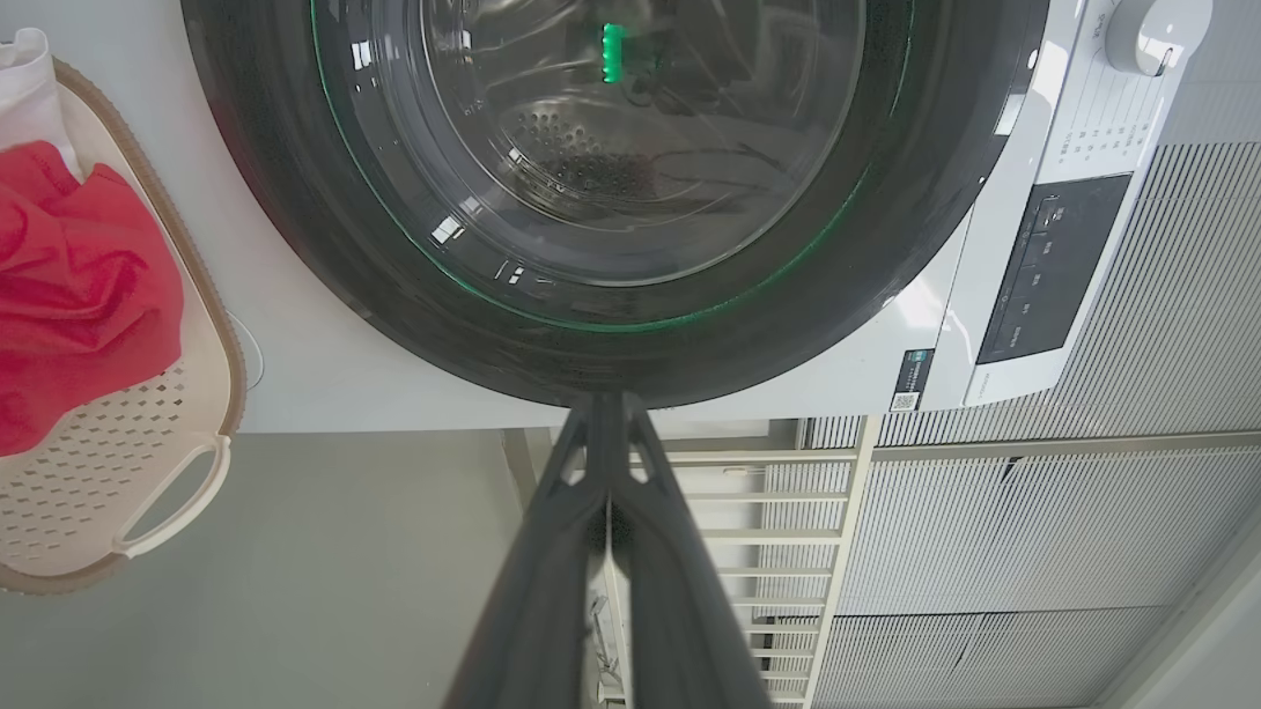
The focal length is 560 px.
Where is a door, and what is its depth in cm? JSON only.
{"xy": [955, 142], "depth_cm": 33.7}
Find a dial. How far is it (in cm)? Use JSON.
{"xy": [1155, 21], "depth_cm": 32.8}
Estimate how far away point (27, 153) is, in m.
0.32
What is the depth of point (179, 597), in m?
0.56
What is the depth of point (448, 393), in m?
0.52
